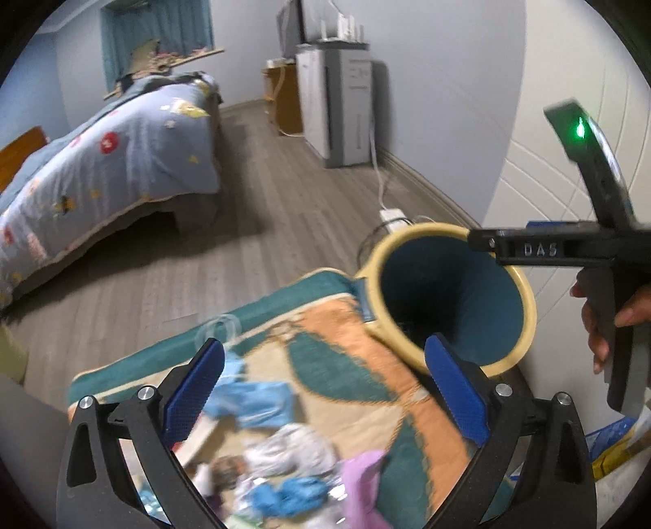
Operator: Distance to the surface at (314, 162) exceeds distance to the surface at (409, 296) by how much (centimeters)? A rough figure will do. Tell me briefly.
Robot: Roughly 70 cm farther from the camera.
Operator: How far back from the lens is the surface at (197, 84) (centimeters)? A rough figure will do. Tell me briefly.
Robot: Somewhere near 85 cm.
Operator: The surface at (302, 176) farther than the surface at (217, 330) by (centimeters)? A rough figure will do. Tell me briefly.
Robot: Just about 78 cm.
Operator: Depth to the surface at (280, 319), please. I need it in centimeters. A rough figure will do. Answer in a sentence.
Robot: I'd estimate 30 cm.
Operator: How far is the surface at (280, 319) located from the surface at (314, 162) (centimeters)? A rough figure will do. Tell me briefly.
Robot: Somewhere around 104 cm.
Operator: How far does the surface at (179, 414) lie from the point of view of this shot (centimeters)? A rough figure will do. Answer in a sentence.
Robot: That's 6 cm.
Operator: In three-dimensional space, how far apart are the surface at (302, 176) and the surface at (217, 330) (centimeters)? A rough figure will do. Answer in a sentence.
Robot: That's roughly 92 cm.
